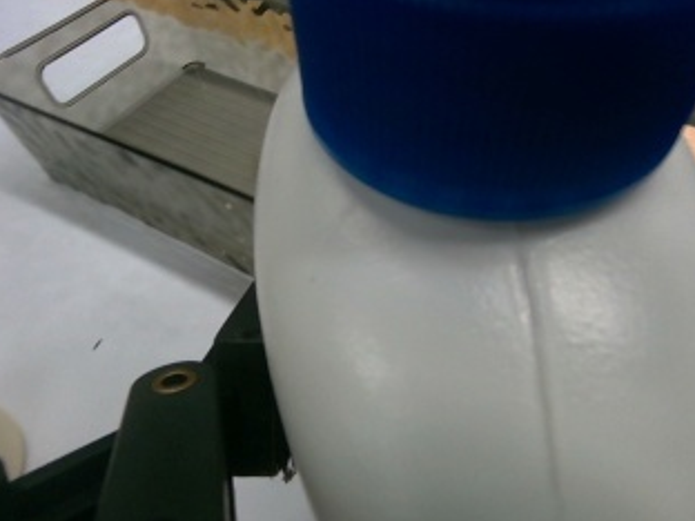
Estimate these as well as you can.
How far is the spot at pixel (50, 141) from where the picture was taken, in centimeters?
29.0 cm
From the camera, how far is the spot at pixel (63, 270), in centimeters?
29.9 cm
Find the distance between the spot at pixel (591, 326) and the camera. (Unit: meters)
0.060 m
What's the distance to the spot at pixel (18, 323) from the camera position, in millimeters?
280 mm
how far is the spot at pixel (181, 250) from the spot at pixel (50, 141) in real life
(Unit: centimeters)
9.3 cm
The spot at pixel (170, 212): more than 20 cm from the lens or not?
yes
